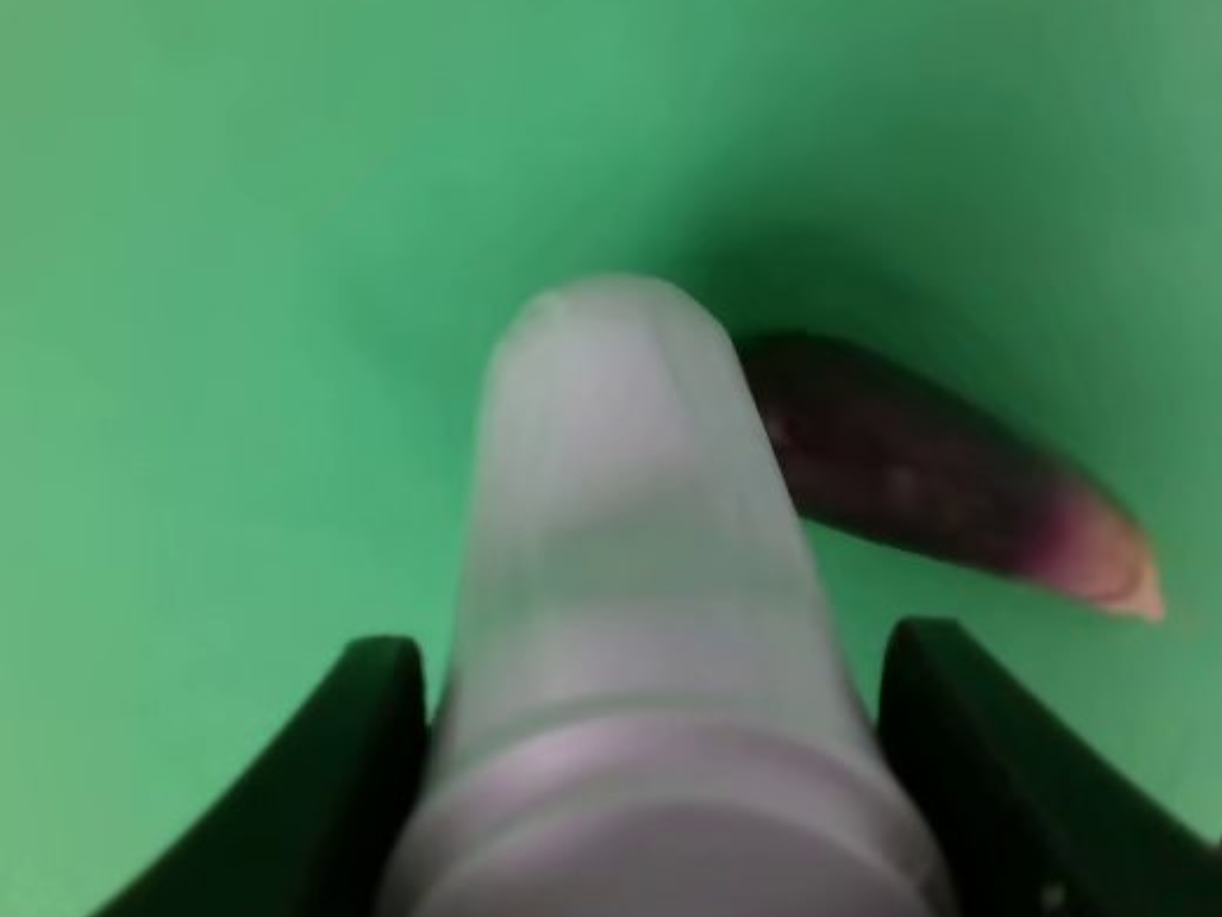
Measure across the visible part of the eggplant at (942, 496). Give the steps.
Physical span ≈ 4.0 cm
Opposite edges: (922, 551), (976, 406)
Span in pixels = √((976 − 922)² + (551 − 406)²) = 155 px
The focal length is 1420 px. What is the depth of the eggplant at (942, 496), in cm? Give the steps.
Depth = focal length × physical span / span in pixels = 1420 × 4.0 / 155 = 36.6 cm
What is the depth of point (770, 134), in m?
0.353
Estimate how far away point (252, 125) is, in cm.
31.7
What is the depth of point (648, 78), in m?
0.340
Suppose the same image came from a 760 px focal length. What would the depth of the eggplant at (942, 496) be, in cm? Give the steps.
Depth = focal length × physical span / span in pixels = 760 × 4.0 / 155 = 19.6 cm
